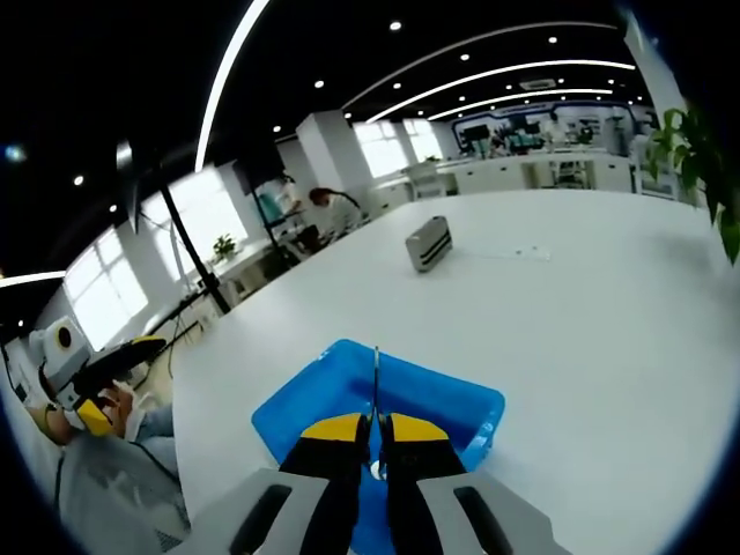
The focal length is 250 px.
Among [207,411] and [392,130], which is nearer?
[207,411]

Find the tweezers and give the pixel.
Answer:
(376, 375)

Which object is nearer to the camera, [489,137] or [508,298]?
[508,298]

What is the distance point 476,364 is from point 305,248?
2.469 meters

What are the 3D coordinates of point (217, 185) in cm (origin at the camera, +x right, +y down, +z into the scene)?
(-275.9, -197.3, 338.4)

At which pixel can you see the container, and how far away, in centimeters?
(451,405), 15.5 centimeters

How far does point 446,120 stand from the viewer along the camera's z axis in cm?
530.8

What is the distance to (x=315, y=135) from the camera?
3.347 m

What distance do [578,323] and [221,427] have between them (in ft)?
1.460

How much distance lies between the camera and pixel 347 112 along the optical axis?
390.7 cm

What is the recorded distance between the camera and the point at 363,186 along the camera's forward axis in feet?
13.035

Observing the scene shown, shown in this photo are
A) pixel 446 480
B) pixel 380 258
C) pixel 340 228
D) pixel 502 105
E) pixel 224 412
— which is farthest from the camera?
pixel 502 105

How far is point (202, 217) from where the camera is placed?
3.312m

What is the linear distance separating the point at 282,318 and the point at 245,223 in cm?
423.6

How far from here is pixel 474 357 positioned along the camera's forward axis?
0.222 meters

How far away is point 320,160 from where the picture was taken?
362.5cm

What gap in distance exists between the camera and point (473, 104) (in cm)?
427.7

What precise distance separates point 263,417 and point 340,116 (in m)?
4.615

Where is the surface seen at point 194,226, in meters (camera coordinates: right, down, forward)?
(-3.036, -1.199, 3.232)
